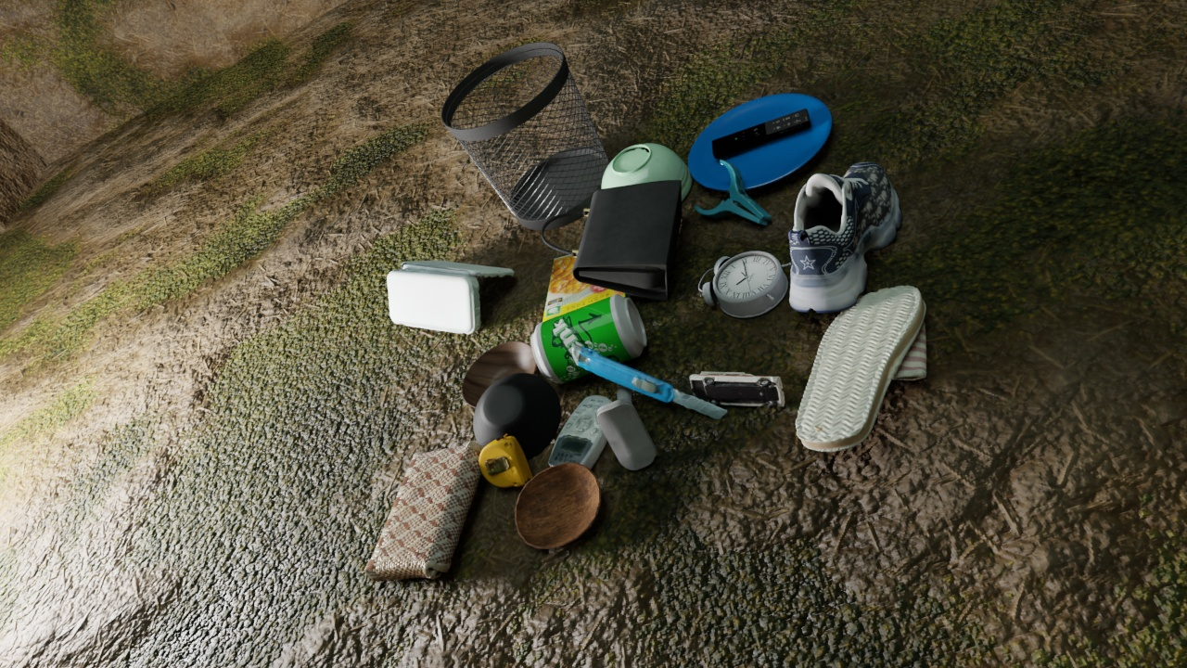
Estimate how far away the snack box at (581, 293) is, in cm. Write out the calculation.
Edges: (542, 319), (624, 293)
Physical span across the line of sight ≈ 12.6 cm
Span in the image = √((624 - 542)² + (319 - 293)²) = 86 px
Focal length ≈ 850 px
Distance = focal length · physical span / span in the image = 850 · 12.6 / 86 = 124.5 cm
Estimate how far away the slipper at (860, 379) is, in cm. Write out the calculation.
Edges: (900, 285), (814, 450)
Physical span across the line of sight ≈ 20.2 cm
Span in the image = √((900 - 814)² + (450 - 285)²) = 186 px
Distance = focal length · physical span / span in the image = 850 · 20.2 / 186 = 92.3 cm
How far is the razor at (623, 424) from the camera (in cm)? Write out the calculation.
Edges: (617, 389), (651, 463)
Physical span across the line of sight ≈ 10.0 cm
Span in the image = √((651 - 617)² + (463 - 389)²) = 81 px
Distance = focal length · physical span / span in the image = 850 · 10.0 / 81 = 104.9 cm
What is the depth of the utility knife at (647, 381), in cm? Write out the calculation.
Edges: (571, 352), (721, 418)
Physical span across the line of sight ≈ 20.4 cm
Span in the image = √((721 - 571)² + (418 - 352)²) = 164 px
Distance = focal length · physical span / span in the image = 850 · 20.4 / 164 = 105.7 cm
